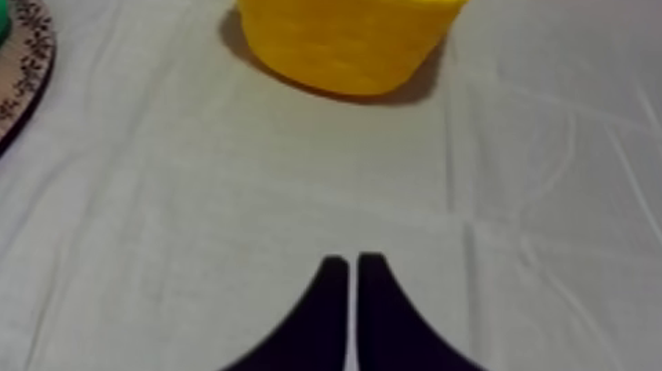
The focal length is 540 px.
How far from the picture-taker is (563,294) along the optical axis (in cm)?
32.2

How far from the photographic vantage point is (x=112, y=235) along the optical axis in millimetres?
289

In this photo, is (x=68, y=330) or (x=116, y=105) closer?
(x=68, y=330)

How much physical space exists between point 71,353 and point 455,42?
419mm

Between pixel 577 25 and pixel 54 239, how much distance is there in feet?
1.95

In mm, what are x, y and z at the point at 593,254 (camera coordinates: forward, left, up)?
(350, -188, -51)

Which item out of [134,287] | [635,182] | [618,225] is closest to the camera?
[134,287]

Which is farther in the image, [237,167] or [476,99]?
[476,99]

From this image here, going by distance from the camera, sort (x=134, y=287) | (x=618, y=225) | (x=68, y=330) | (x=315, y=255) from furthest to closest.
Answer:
(x=618, y=225) → (x=315, y=255) → (x=134, y=287) → (x=68, y=330)

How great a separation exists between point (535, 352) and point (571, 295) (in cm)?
5.5

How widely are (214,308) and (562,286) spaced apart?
220mm

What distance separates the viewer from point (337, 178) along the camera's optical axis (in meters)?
0.35

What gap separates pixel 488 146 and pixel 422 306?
159 millimetres

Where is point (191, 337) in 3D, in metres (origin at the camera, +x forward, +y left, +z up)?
(0.261, 0.072, -0.078)

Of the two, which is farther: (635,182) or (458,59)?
(458,59)

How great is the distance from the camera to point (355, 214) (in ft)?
1.10

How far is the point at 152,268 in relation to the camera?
11.10 inches

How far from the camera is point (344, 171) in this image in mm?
356

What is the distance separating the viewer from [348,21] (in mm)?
340

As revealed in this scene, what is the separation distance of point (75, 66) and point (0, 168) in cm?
10.8

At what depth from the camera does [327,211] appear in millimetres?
332

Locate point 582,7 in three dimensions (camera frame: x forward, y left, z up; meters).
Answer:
(0.599, -0.316, 0.227)

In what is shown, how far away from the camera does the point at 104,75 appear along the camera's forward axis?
1.217 feet
